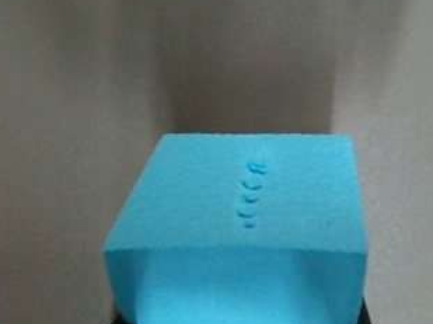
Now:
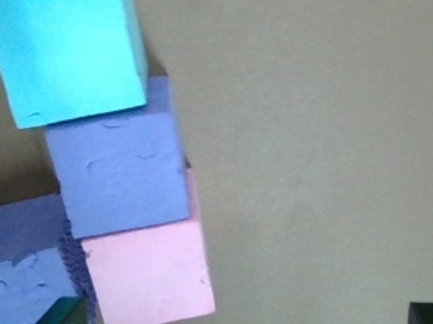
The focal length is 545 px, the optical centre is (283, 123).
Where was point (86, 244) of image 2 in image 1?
out of view
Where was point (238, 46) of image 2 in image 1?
out of view
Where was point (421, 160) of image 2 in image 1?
out of view
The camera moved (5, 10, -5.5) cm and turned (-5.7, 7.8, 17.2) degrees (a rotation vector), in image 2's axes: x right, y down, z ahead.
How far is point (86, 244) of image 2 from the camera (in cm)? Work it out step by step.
In image 1: out of view, so can't triangulate
Depth ≈ 26.8 cm
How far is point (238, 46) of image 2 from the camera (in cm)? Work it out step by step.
In image 1: out of view, so can't triangulate
Depth ≈ 30.6 cm
